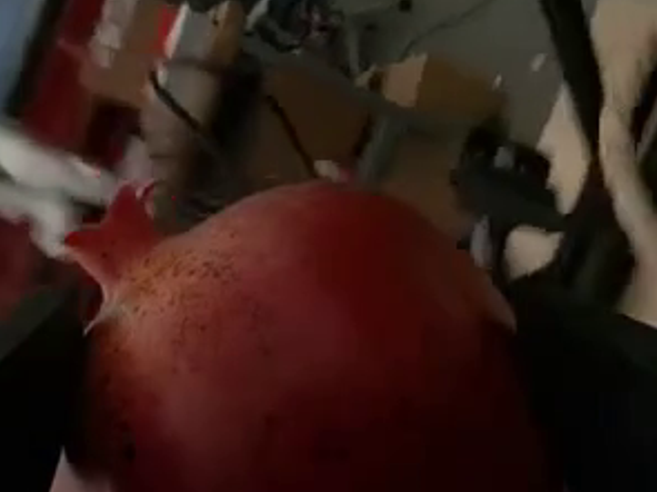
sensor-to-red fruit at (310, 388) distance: 3.4 inches.
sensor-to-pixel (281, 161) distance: 87.0 inches.
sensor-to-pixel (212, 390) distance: 3.4 inches.
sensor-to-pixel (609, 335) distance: 3.6 inches.
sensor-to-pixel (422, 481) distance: 3.5 inches.
